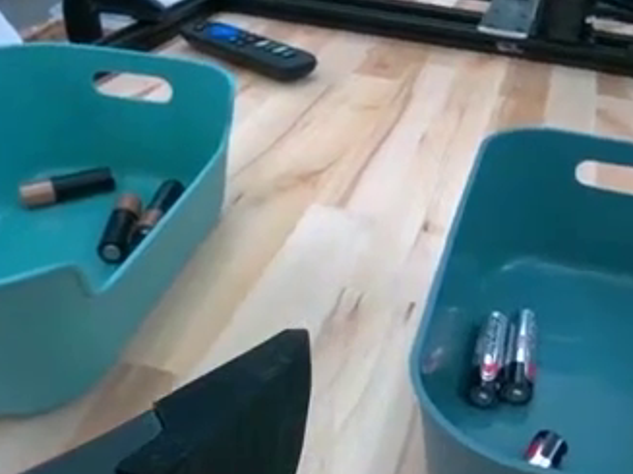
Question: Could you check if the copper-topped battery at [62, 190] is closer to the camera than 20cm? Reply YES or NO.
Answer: NO

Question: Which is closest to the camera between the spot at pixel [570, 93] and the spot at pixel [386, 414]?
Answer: the spot at pixel [386, 414]

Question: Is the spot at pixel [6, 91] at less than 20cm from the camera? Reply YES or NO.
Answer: NO

